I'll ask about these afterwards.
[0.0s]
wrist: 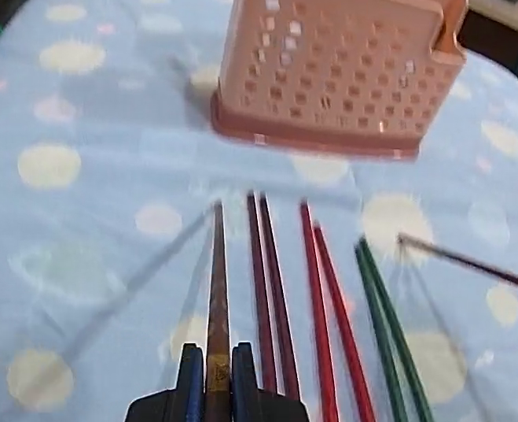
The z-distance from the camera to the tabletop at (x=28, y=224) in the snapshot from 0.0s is 277 mm.
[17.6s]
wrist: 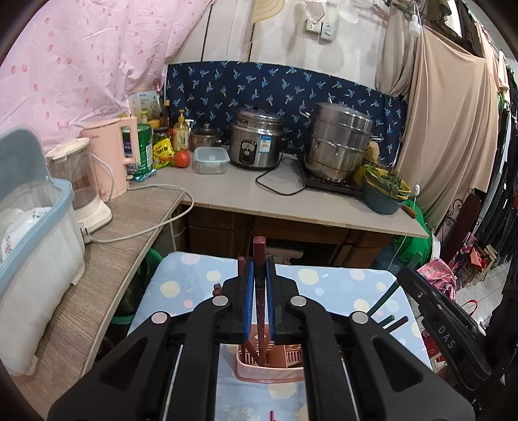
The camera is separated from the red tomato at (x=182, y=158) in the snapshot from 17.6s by 800 mm.
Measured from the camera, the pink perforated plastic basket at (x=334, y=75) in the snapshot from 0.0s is 338 mm away.
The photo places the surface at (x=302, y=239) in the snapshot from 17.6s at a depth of 832 mm.
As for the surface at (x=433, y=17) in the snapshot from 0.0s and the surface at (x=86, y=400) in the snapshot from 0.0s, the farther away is the surface at (x=433, y=17) in the snapshot from 0.0s.
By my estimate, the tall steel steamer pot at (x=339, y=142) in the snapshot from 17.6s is 718 mm from the camera.
